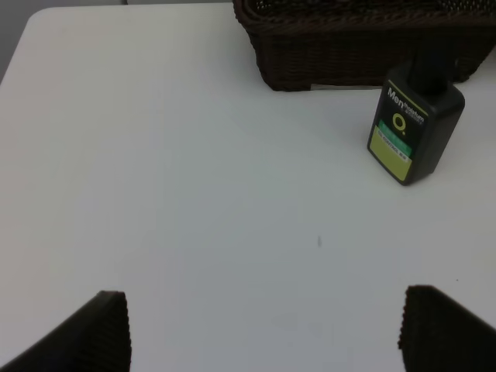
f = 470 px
Prompt: In the robot's wrist image, does the tool tip move up or down to aim at the dark brown basket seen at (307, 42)?
Response: up

Prompt: Is the dark brown basket still farther away than 58 centimeters along the line the tool tip is pointing? Yes or no?
Response: no

Prompt: right of the claw: the dark brown basket? Yes or no?
Response: yes

Prompt: How far to the side of the end effector does the dark green bottle lie in centimetres? Roughly is fine.
Response: right by 13 centimeters

